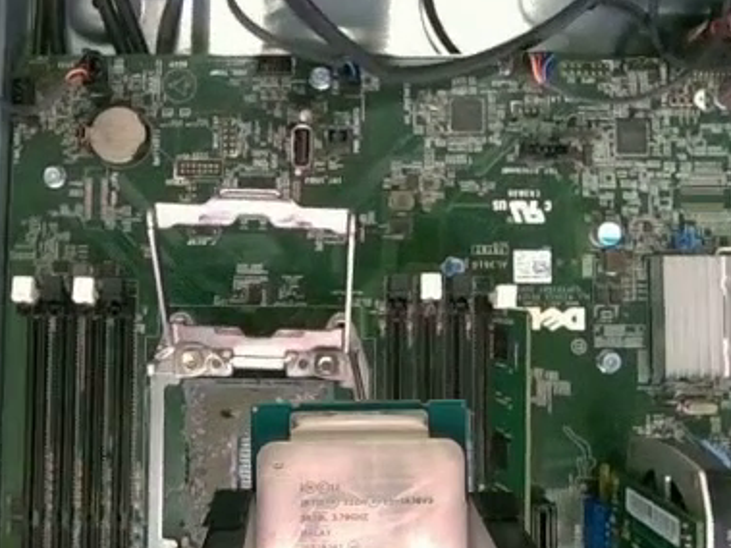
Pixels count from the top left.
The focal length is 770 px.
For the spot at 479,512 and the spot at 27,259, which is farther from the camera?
spot at 27,259
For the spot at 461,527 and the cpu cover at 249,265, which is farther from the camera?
cpu cover at 249,265
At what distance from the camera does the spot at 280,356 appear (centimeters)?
26.1
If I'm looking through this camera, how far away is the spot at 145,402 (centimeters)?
26.3
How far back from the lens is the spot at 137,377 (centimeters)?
26.4
